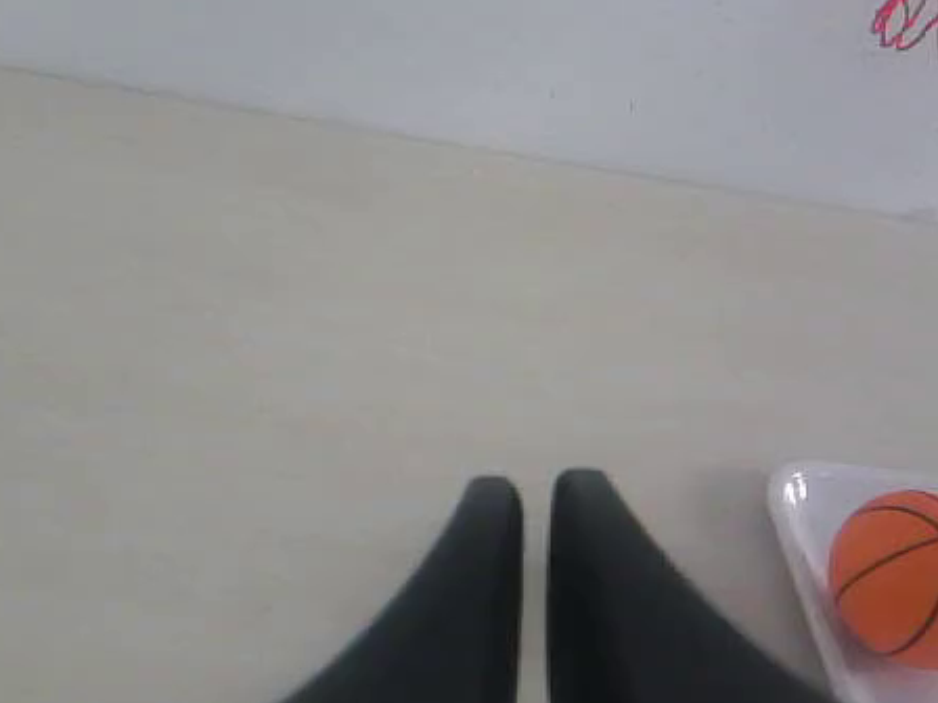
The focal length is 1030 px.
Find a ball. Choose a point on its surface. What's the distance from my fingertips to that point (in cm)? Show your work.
Where the fingertips would meet: at (550, 594), depth ≈ 12.0 cm
Ball: at (918, 578), depth ≈ 34.7 cm
Forward = object depth - fingertip depth = 34.7 - 12.0 = 22.7 cm
Right of the fingertips ≈ 12.6 cm
Down from the fingertips ≈ 5.5 cm
Straight-line distance = sqrt(forward^2 + right^2 + down^2) = sqrt(22.7^2 + 12.6^2 + 5.5^2) = 26.5 cm
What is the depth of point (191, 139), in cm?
62.5
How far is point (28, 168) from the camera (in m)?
0.558
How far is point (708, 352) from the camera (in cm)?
52.8
